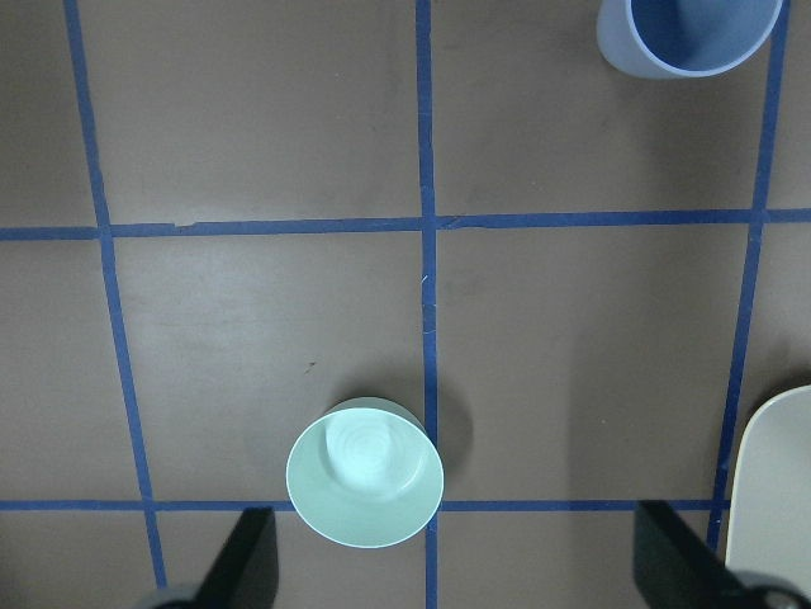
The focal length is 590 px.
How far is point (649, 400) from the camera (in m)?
0.47
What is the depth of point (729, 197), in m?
0.42
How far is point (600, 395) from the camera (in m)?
0.47
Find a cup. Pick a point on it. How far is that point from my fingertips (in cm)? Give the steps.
Where the fingertips would meet: at (451, 517), depth: about 16.0 cm
Cup: at (693, 50), depth: about 36.8 cm
Forward = object depth - fingertip depth = 36.8 - 16.0 = 20.8 cm
Right of the fingertips: about 16.7 cm
Down from the fingertips: about -21.7 cm
Total distance = sqrt(forward^2 + right^2 + down^2) = sqrt(20.8^2 + 16.7^2 + (-21.7)^2) = 34.4 cm
